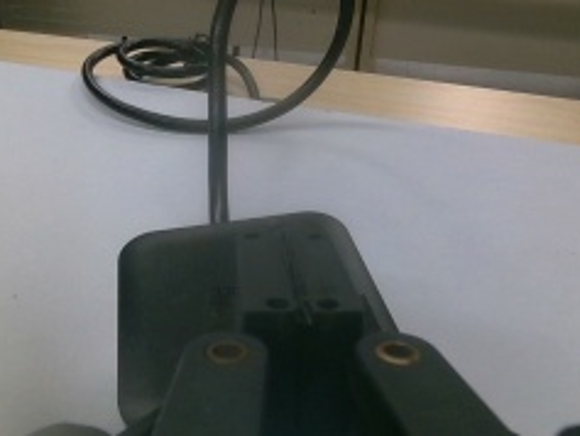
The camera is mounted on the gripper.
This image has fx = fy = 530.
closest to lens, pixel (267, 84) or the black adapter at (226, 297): black adapter at (226, 297)
